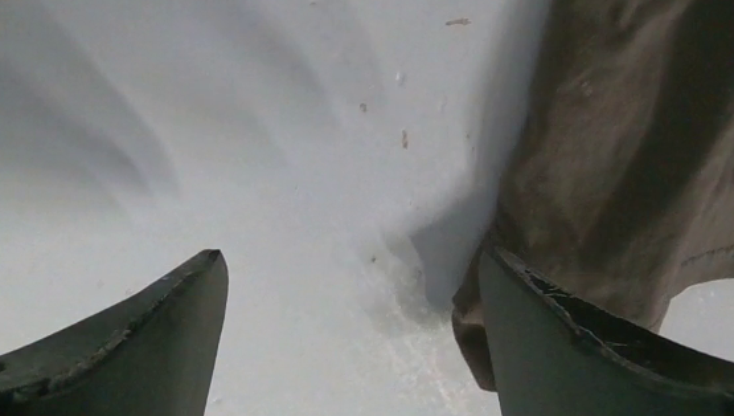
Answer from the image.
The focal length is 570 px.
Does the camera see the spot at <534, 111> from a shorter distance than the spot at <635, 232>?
Yes.
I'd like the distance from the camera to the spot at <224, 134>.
About 15.7 cm.
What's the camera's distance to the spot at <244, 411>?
About 20.5 cm.
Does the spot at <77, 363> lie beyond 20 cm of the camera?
No.
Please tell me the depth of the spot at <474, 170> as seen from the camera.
About 18.8 cm.
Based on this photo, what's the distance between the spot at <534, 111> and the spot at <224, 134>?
About 9.7 cm.
